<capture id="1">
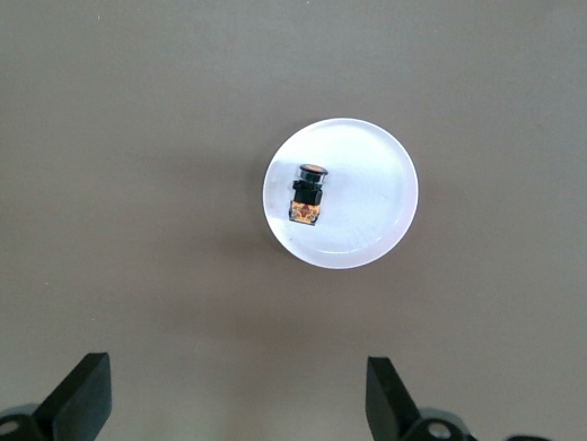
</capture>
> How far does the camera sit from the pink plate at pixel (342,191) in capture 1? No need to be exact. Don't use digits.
Fifty-four centimetres
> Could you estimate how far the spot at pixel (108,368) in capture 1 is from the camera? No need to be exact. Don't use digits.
Fifteen centimetres
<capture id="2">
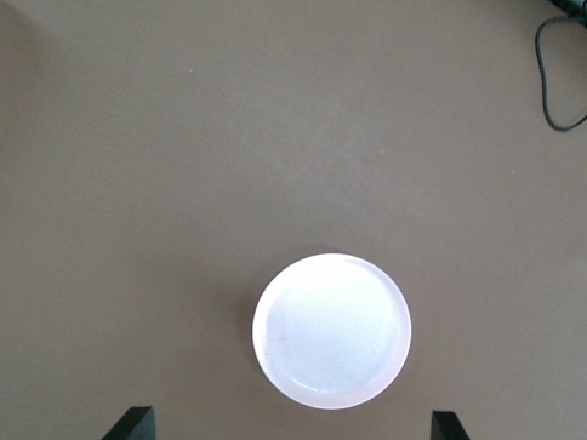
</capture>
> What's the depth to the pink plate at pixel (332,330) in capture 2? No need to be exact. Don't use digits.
Fifty-six centimetres
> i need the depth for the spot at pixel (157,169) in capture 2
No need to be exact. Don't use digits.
Fifty-seven centimetres
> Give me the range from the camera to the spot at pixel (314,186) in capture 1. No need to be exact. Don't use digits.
Fifty-one centimetres
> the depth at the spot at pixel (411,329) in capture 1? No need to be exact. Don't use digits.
Sixty centimetres
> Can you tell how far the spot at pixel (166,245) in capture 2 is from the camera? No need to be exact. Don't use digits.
Fifty-seven centimetres
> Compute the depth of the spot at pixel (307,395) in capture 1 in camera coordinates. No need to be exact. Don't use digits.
Sixty-three centimetres
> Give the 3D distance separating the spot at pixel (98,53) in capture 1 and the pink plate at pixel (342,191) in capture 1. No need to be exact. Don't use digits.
Thirty-four centimetres
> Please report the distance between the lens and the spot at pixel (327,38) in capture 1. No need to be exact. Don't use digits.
Fifty centimetres
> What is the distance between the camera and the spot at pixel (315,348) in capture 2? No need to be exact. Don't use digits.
Fifty-six centimetres
